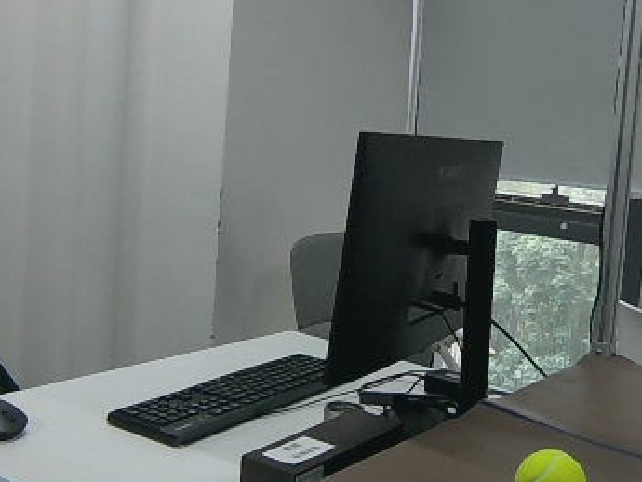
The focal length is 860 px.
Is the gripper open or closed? No gripper is clearly visible
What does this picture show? It shows an office desk with a black monitor and keyboard on a white top, a bright tennis ball on a brown surface in front, and a window with trees outside behind them.
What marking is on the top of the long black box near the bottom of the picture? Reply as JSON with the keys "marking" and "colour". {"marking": "label with dark print", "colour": "white"}
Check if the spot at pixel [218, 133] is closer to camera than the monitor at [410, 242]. no
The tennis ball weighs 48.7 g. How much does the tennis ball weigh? The tennis ball weighs 48.7 g.
